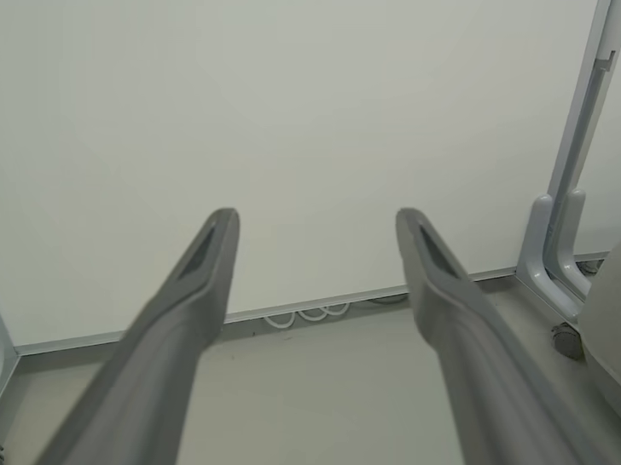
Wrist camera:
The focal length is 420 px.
Of the pair pixel 441,28 and pixel 327,364, the one farther out is pixel 327,364.
The camera is separated from pixel 381,365 by 29 inches.
Going straight from pixel 381,365 to pixel 441,28 covers 22 inches.
Pixel 316,222 is at a depth of 27 inches.
The depth of pixel 353,88 is 23 inches.
In the comparison between pixel 598,298 and pixel 8,47, the closer to the camera is pixel 8,47.
